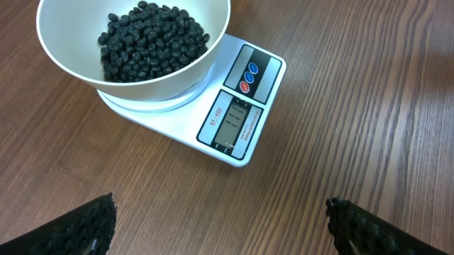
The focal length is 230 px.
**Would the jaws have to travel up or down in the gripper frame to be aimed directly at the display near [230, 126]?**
down

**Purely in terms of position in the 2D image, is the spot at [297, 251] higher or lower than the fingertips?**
lower

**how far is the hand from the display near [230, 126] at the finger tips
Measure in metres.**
0.166 metres

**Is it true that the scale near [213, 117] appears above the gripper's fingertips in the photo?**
yes

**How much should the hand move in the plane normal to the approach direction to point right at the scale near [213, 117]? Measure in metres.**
0.015 metres to the left; 0.030 metres down

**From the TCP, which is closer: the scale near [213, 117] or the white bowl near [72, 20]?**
the scale

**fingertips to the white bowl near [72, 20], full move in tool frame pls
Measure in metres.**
0.157 metres to the left; 0.069 metres up; 0.183 metres forward

